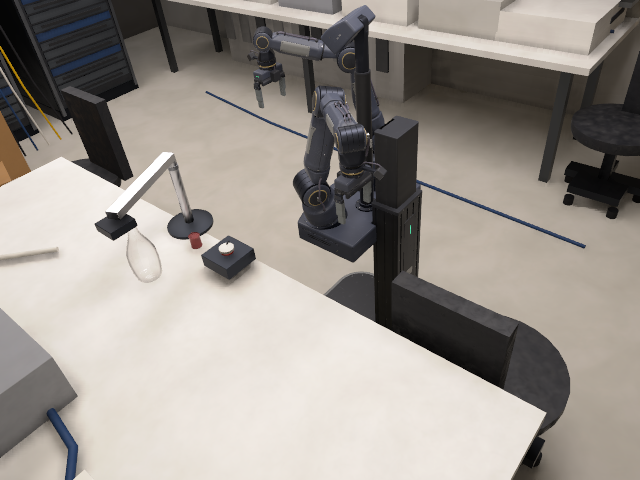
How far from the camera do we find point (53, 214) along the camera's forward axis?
2206 millimetres

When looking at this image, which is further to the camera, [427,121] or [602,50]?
[427,121]

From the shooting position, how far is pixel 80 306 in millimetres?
1765

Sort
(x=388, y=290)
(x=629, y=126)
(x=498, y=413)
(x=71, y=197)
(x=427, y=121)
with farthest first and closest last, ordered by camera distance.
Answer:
(x=427, y=121)
(x=629, y=126)
(x=71, y=197)
(x=388, y=290)
(x=498, y=413)

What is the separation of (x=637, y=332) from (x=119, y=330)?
2.330m

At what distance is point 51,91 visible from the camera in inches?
187.07

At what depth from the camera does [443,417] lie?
1.338 metres

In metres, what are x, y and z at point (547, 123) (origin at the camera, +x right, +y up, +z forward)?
(1.790, 0.916, 4.128)

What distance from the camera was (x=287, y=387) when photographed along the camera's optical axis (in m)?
1.447

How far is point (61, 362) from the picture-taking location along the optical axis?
1.585 metres

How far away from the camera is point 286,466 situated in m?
1.274

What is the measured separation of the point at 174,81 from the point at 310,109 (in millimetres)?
1742

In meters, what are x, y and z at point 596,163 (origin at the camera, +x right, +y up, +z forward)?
(1.921, 0.531, 3.646)

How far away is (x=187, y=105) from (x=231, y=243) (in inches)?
139.62

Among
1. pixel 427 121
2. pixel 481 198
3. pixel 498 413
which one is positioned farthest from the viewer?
pixel 427 121

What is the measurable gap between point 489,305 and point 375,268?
96.7cm

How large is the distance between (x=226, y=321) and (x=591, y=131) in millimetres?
2440

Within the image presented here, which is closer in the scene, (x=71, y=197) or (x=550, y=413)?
(x=550, y=413)

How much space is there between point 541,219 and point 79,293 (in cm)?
263.2

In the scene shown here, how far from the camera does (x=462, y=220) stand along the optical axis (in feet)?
10.796

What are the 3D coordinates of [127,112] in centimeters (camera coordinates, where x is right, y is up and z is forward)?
(-182.1, 120.6, 496.3)

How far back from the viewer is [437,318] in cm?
149.9

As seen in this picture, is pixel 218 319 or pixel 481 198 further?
pixel 481 198
